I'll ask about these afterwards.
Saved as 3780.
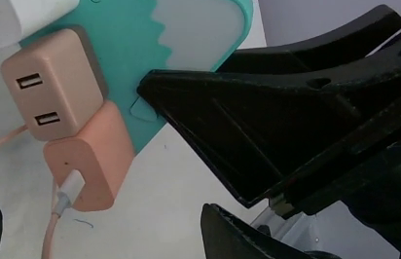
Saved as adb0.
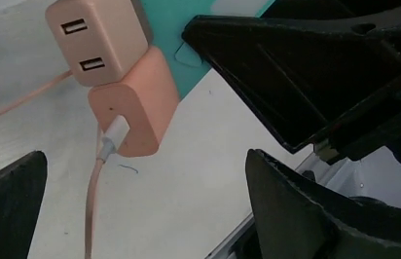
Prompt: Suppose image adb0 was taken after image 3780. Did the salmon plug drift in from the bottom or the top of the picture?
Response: the bottom

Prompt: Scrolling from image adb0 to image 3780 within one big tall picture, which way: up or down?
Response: up

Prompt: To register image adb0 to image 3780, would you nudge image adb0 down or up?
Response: down

